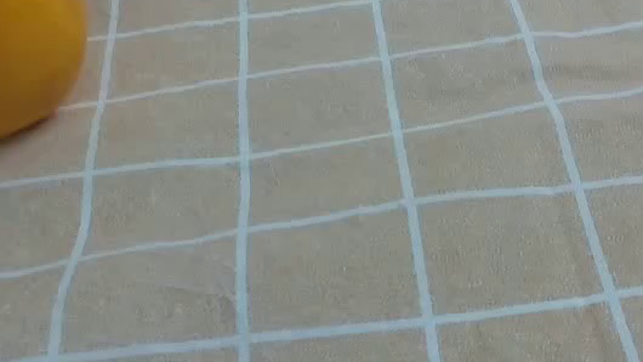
The point at x=624, y=77 sits 352 millimetres from the camera.
The camera sees the point at x=342, y=267 at a depth of 309 millimetres.
From where the picture was taken, the point at x=598, y=46 is about 366 millimetres away.
Along the camera's viewing axis, the point at x=98, y=269 is 322 millimetres out.
The estimated depth of the point at x=129, y=349 from the camera is 298 millimetres.
The estimated depth of the point at x=358, y=197 from the camera is 329 millimetres.
Seen from the camera, the point at x=593, y=103 lies at a depth of 345 millimetres.
The vector from the point at x=358, y=197 to the point at x=624, y=77 has a length of 97 millimetres.
